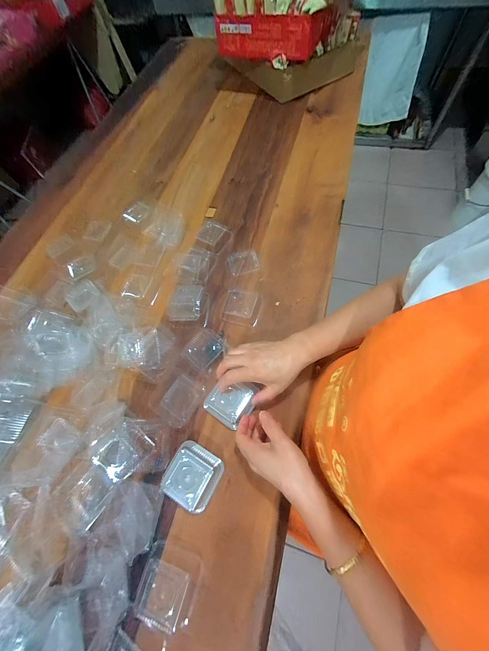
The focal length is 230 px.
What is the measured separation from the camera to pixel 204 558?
0.34 meters

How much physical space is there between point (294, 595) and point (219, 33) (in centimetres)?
185.2

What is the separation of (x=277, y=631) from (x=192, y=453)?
2.885 feet

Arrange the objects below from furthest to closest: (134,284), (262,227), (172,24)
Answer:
(172,24) → (262,227) → (134,284)

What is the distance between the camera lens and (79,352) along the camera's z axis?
1.488ft

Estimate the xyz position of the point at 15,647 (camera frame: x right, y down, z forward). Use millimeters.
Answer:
(-267, 378, 266)

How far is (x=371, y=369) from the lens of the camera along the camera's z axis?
225 millimetres

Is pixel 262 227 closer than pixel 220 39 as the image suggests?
Yes

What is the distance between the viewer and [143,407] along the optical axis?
0.43 meters

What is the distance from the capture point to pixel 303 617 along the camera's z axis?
767 mm

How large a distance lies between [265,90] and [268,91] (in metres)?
0.01

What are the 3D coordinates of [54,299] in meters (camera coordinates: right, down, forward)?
(-0.450, -0.059, 0.565)

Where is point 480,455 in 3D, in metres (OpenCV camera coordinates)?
(0.134, 0.075, 0.127)

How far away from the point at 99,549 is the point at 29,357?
34.0cm

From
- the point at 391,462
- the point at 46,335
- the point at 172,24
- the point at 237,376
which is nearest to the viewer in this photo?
the point at 391,462

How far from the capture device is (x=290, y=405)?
1.370ft

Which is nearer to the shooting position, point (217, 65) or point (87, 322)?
point (87, 322)

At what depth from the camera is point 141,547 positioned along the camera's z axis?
337 millimetres

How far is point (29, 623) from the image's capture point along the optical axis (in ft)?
0.93

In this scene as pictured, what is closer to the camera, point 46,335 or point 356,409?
point 356,409

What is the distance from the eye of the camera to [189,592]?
0.33 metres

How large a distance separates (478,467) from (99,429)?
1.558 ft

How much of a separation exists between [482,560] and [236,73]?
4.047ft
